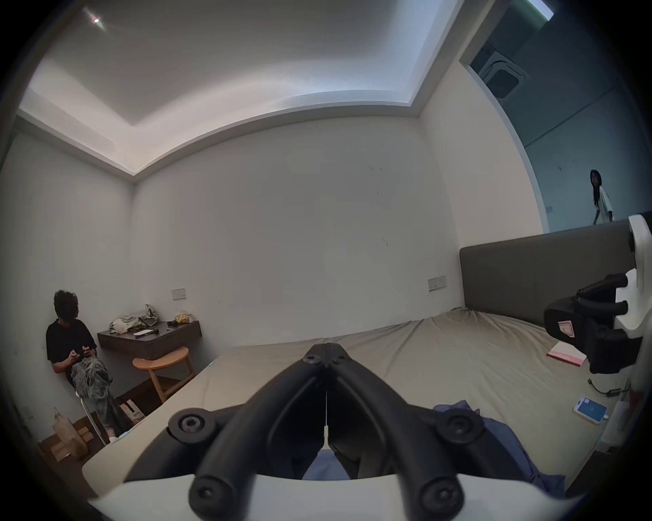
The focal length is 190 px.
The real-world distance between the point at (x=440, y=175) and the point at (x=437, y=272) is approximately 2.9 feet.
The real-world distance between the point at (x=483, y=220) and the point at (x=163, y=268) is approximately 8.9 feet.
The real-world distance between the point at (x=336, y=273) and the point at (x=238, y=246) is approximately 2.6 feet.
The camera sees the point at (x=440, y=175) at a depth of 4.7 feet.
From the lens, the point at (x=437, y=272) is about 4.6 feet away.
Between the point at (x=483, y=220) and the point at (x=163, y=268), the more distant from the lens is the point at (x=163, y=268).
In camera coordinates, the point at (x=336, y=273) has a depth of 4.6 feet.
